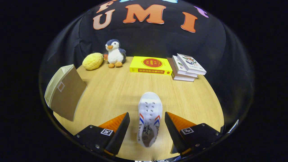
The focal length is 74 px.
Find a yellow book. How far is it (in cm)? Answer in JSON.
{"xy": [151, 65], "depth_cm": 43.1}
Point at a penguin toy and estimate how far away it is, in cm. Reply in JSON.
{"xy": [115, 54], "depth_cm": 41.4}
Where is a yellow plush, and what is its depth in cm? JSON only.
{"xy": [92, 61], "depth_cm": 38.4}
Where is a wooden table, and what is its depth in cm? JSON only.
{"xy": [112, 90], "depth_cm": 32.4}
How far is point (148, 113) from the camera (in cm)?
21.6
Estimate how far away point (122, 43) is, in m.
0.587
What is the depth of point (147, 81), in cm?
38.6
